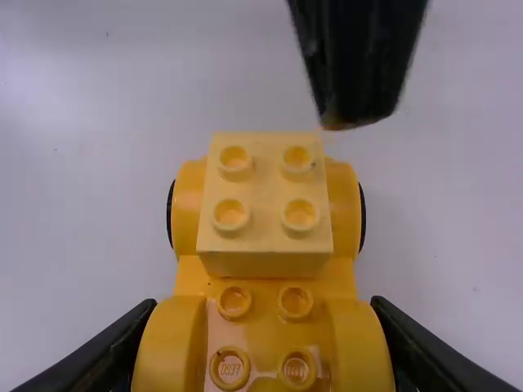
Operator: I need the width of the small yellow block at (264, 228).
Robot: 3.3 cm.
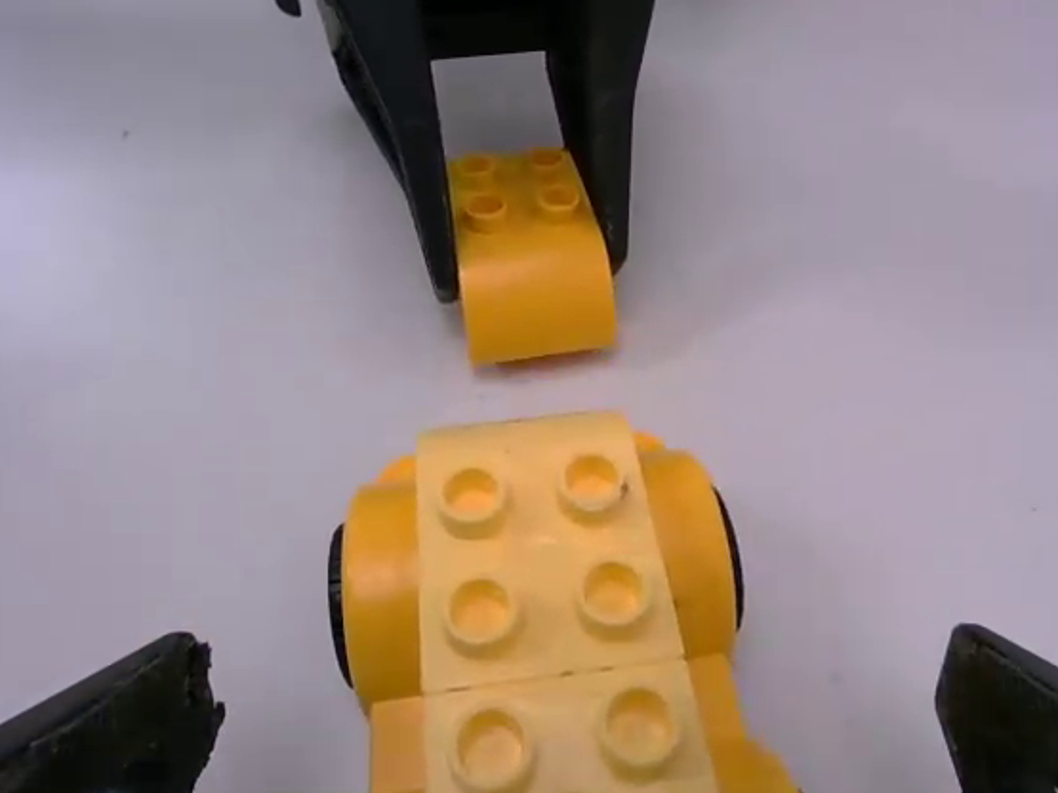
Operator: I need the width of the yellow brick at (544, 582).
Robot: 3.1 cm.
